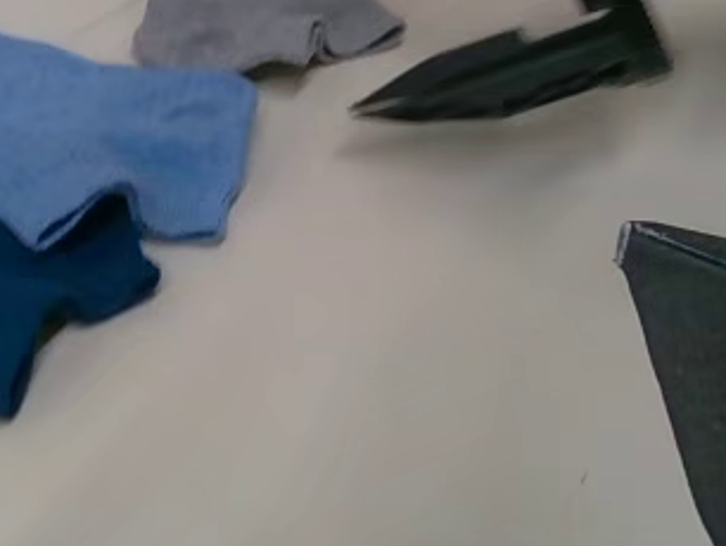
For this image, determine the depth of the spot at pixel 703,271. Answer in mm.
90 millimeters.
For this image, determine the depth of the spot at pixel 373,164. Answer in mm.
283 millimeters.
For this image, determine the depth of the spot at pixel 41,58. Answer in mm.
311 millimeters.
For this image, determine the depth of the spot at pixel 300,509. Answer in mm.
198 millimeters.
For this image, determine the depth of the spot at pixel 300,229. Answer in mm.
261 millimeters.
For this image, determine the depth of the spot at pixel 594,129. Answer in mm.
300 millimeters.
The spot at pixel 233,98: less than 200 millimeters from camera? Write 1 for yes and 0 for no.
0
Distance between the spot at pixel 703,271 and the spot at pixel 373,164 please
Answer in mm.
198 millimeters.
